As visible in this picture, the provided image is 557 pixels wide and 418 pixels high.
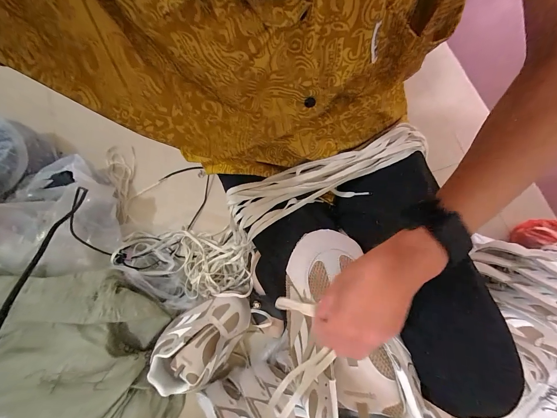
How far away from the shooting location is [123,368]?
550 millimetres

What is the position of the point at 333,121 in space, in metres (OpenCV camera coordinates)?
(0.066, -0.107, 0.309)

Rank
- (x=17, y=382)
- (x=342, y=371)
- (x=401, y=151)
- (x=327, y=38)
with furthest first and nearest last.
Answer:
(x=17, y=382)
(x=401, y=151)
(x=342, y=371)
(x=327, y=38)

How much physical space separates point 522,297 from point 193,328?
26.28 inches

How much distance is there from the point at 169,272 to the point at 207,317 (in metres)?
0.159

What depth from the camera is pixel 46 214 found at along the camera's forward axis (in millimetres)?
625

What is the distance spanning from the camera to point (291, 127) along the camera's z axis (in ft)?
0.998

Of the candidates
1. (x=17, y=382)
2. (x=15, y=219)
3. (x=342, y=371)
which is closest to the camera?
(x=342, y=371)

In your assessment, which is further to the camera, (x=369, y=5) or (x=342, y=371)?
(x=342, y=371)

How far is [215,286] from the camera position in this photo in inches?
25.49

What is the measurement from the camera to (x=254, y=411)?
510 mm

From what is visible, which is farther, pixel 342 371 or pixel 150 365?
pixel 150 365

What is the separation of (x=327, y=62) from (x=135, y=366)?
0.682 m

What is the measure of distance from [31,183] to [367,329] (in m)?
0.817

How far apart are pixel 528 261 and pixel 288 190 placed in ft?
1.643

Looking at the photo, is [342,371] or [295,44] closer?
[295,44]

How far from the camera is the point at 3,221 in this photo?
2.011ft

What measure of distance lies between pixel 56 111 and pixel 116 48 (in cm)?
95.6

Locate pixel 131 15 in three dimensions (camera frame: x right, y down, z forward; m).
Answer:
(-0.096, -0.125, 0.166)

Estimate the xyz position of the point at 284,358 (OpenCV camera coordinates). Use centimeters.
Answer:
(1.4, 33.2, 56.9)

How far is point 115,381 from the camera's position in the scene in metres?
0.541

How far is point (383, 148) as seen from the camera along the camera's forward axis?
1.148 ft

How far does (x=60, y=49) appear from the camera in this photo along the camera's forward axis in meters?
0.156
